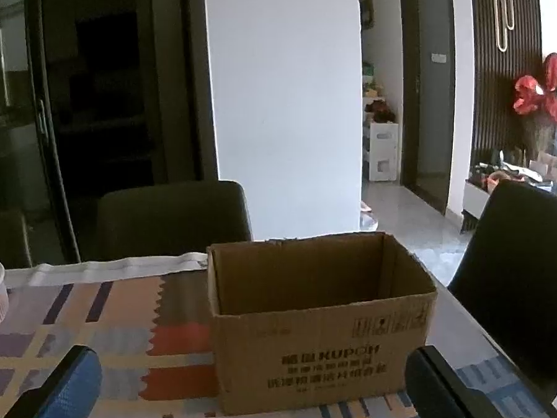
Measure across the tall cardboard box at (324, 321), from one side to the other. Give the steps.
Physical size ≈ 20.3 cm
Opposite edges: (317, 237), (331, 402)
Apparent size = √((331 − 317)² + (402 − 237)²) = 166 px
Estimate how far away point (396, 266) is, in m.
0.46
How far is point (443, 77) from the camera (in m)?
2.67
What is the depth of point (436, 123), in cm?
296.2
